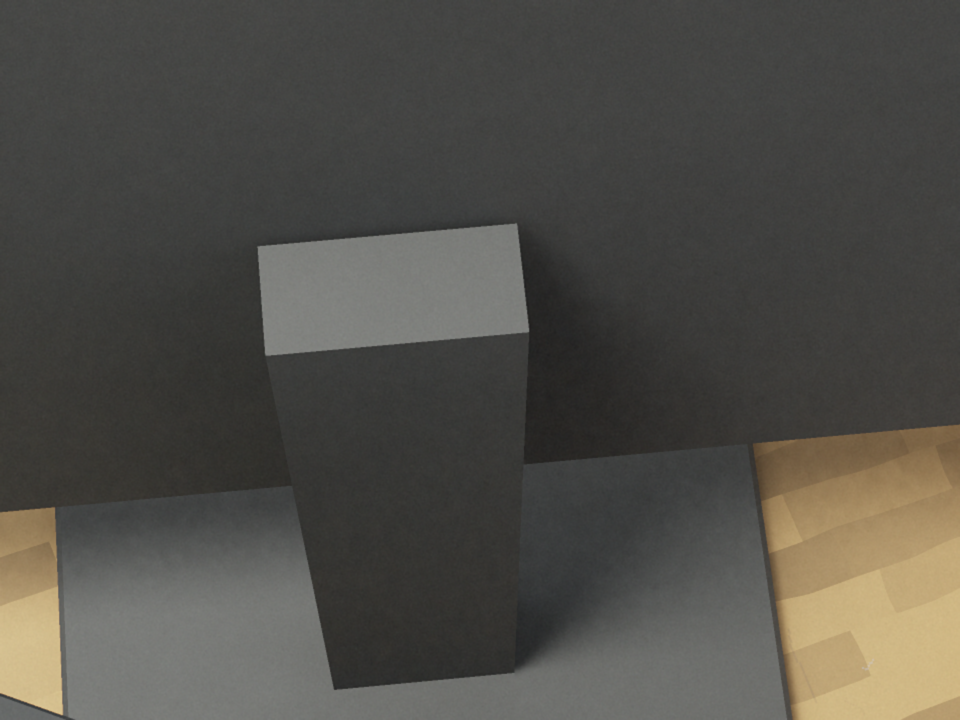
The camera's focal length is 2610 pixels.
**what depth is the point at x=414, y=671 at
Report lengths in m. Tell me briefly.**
I'd say 0.781 meters.

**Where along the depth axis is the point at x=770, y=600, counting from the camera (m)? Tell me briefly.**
Approximately 0.802 meters.

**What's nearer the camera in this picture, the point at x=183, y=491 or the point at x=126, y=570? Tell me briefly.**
The point at x=183, y=491 is closer to the camera.

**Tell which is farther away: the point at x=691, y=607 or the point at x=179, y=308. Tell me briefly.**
It would be the point at x=691, y=607.

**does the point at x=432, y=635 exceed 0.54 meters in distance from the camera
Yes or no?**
Yes

